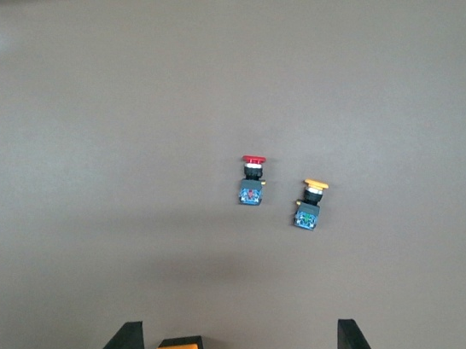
Input: How far is the red cap located at 249,158 from the tool's pointing line, up or down, in the wrist camera image?
(A) 9 cm up
(B) 9 cm down
Output: A
